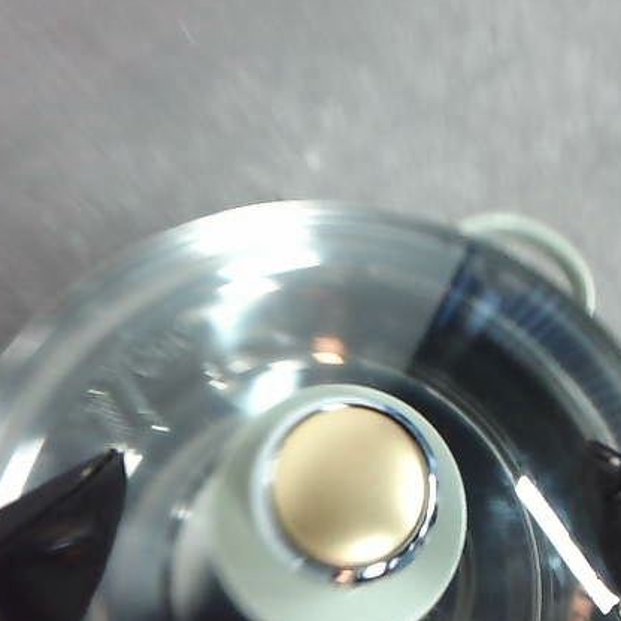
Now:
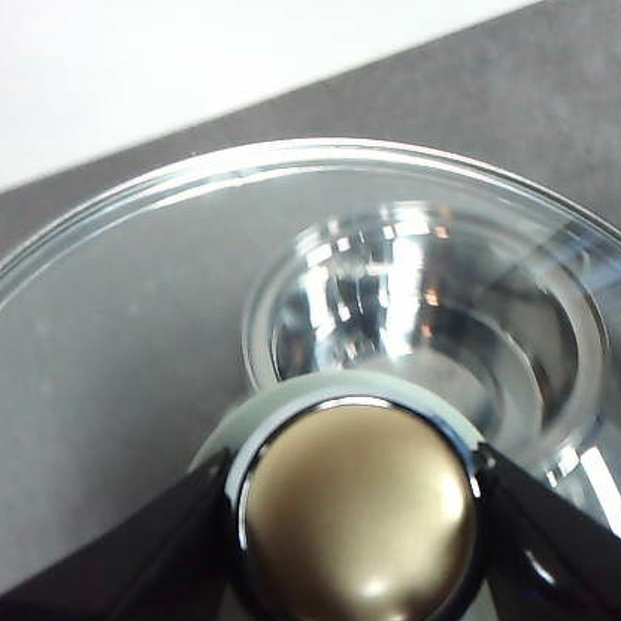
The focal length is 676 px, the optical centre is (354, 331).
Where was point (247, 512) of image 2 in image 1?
moved
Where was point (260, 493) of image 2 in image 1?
moved
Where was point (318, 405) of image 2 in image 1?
moved
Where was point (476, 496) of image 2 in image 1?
on the gripper
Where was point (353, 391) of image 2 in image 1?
moved
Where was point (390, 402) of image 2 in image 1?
moved
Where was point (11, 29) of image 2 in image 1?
out of view
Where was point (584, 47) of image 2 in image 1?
out of view
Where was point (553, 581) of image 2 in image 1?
on the gripper
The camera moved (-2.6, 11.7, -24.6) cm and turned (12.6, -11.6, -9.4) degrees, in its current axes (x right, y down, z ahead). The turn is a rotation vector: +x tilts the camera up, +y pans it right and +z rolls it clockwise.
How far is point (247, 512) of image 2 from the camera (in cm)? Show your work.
Match in image 1: it moved, so can't triangulate
Estimated depth: about 10.4 cm
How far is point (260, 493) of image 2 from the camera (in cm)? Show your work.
Match in image 1: it moved, so can't triangulate
Estimated depth: about 10.5 cm
